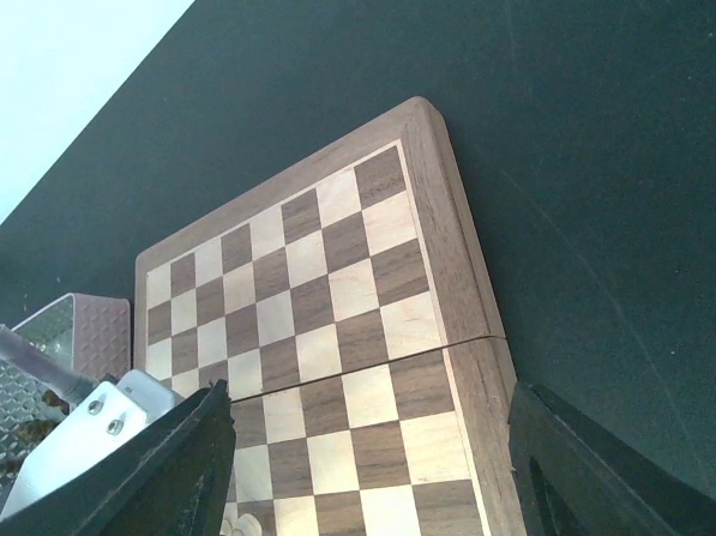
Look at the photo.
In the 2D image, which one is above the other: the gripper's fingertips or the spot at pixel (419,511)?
The gripper's fingertips
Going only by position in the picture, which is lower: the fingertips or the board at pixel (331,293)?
The fingertips
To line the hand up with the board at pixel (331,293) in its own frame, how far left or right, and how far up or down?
Left by 2.1 centimetres and down by 7.1 centimetres
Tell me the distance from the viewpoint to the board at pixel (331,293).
27.4 centimetres
